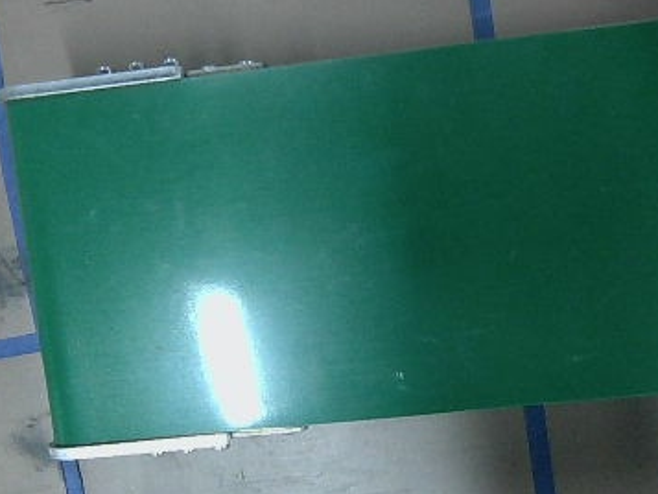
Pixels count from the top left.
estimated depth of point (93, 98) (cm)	36.6
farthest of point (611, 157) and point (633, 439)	point (633, 439)
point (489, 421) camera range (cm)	42.7
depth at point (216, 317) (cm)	36.9
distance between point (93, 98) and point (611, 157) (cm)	21.8
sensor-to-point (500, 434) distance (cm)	42.7
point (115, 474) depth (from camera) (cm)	44.5
